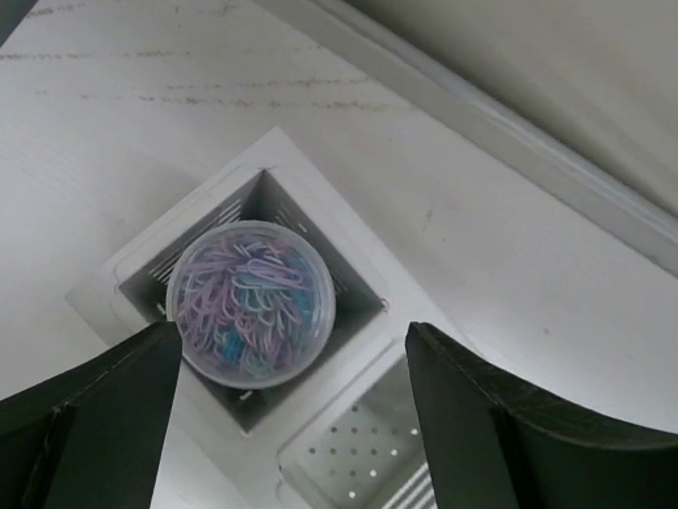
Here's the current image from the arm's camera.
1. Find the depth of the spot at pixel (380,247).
It's roughly 21.5 centimetres from the lens.
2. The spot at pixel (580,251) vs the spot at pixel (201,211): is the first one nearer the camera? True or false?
False
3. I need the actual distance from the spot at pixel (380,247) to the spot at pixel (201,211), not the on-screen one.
Roughly 7.4 centimetres in a straight line.
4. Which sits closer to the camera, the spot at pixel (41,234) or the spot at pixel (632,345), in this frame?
The spot at pixel (41,234).
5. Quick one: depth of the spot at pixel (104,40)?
Maybe 33.5 centimetres.
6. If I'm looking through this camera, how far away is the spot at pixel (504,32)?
It's 35.5 centimetres away.
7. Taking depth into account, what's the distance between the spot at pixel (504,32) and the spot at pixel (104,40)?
Roughly 26.7 centimetres in a straight line.
